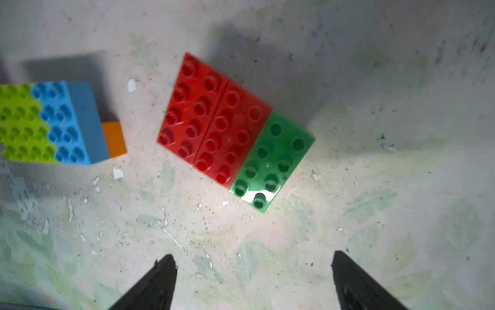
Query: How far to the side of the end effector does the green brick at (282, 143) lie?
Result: Roughly 19 millimetres to the right.
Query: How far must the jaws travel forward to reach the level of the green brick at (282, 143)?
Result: Still 39 millimetres.
